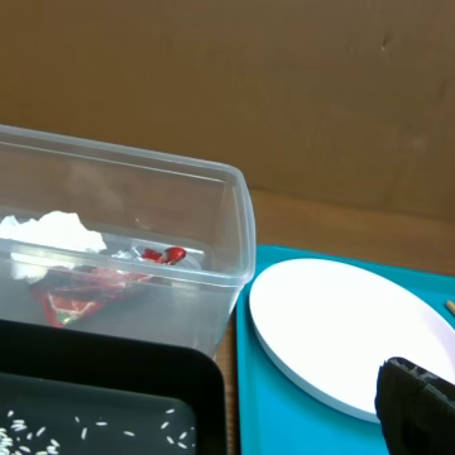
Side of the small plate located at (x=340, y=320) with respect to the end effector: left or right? Easy: right.
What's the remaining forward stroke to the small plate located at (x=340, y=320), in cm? Around 23.0 centimeters to go.
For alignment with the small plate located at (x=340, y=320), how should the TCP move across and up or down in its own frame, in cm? The gripper should go 14.4 centimeters right and 16.9 centimeters down.
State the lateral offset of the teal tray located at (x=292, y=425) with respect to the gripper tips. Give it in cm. My estimate is 7.5 centimeters right.
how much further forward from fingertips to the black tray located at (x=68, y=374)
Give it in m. Still 0.133 meters.
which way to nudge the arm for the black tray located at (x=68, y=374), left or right Pretty sure it's left.
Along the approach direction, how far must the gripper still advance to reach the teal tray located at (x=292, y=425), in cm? About 12.1 centimeters.
